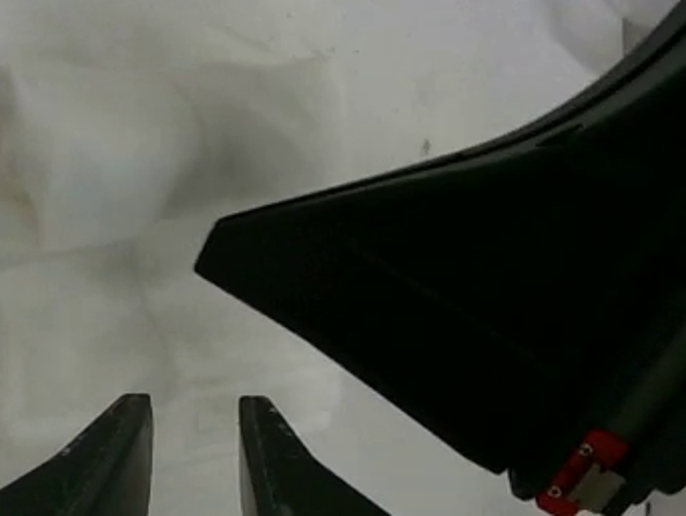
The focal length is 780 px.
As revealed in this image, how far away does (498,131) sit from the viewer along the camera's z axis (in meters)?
0.471

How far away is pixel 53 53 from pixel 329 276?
0.097 meters

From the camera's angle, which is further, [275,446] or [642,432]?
[642,432]

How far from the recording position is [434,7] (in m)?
0.402

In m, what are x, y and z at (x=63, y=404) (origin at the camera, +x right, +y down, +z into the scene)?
(-0.074, 0.039, 0.198)

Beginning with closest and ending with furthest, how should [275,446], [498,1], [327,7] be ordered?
1. [275,446]
2. [327,7]
3. [498,1]

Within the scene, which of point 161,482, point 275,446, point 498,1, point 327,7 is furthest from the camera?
point 498,1

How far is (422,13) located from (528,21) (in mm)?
148

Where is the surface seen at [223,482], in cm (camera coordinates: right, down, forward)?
(-4.0, 7.6, 25.6)

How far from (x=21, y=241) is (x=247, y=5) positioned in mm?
128

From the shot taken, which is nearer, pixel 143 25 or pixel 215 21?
pixel 143 25

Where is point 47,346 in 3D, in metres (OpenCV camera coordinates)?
(-0.077, 0.023, 0.195)

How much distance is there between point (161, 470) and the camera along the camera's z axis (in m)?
0.231

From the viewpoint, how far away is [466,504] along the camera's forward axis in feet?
1.403

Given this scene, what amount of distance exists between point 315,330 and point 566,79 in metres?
0.457

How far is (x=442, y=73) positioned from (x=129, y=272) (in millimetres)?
235

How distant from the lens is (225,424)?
25.7 cm

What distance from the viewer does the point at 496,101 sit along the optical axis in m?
0.468

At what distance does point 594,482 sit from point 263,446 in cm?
7.3

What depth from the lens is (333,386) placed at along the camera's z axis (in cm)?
31.3

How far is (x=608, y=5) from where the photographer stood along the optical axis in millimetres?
674

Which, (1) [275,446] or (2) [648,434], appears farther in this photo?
(2) [648,434]

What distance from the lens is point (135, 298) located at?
223 mm
